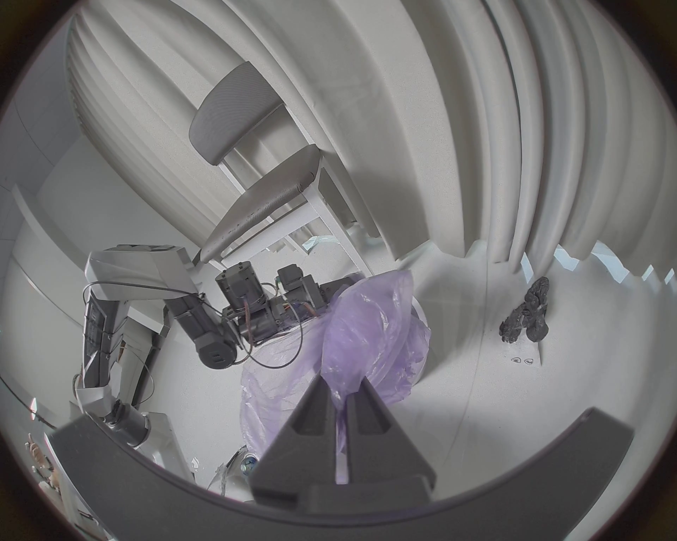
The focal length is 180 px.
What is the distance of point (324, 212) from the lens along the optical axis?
0.363 metres

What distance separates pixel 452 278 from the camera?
0.499m

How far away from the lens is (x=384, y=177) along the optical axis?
0.412 metres

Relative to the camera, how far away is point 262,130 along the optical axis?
0.518 metres

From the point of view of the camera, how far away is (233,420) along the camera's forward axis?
1.904 ft

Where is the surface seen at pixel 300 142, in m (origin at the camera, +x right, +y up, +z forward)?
(-0.135, 0.466, 0.578)

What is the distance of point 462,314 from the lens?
43.3 centimetres

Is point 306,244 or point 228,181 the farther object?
point 306,244

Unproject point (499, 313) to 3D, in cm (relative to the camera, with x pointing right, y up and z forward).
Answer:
(42.2, -11.2, 37.6)

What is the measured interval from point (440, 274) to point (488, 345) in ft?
0.826

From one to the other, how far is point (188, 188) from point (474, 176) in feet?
4.341

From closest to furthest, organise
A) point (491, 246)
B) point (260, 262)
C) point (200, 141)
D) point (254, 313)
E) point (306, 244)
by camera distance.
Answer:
point (254, 313)
point (491, 246)
point (200, 141)
point (306, 244)
point (260, 262)

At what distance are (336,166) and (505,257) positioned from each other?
0.544 metres

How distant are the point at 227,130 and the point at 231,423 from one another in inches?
44.85

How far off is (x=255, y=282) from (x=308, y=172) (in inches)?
8.42

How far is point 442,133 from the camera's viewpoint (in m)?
0.249

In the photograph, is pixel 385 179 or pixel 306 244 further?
pixel 306 244

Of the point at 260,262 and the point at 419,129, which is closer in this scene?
the point at 419,129

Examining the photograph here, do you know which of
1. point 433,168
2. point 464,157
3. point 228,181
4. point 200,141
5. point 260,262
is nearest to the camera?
point 464,157

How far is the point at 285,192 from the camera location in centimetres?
30.7

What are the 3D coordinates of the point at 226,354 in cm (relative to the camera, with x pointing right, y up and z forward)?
(-15.5, -11.6, 21.5)

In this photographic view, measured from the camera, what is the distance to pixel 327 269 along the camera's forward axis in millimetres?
808

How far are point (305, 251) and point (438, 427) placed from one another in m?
0.878
